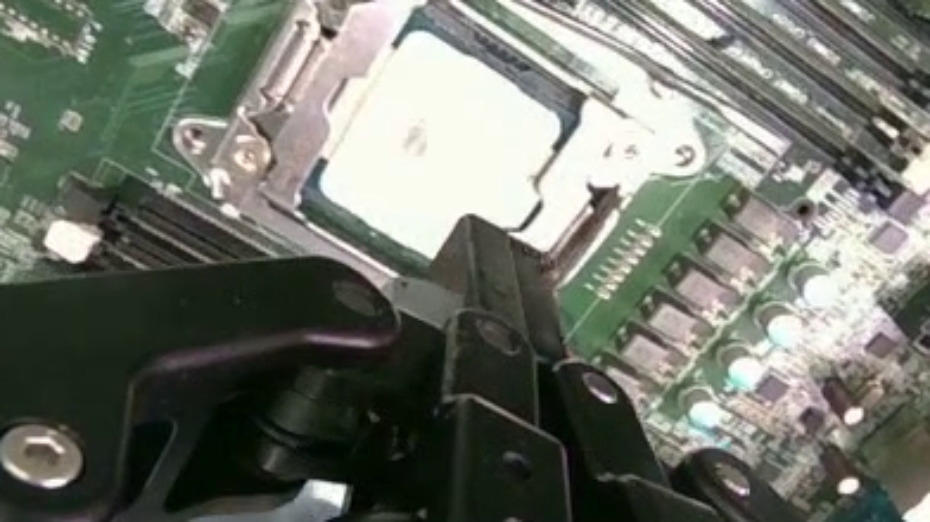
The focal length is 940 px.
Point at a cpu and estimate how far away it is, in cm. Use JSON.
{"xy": [440, 141], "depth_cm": 20.4}
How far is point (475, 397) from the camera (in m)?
0.104
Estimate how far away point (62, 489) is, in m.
0.071
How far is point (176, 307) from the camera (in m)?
0.097
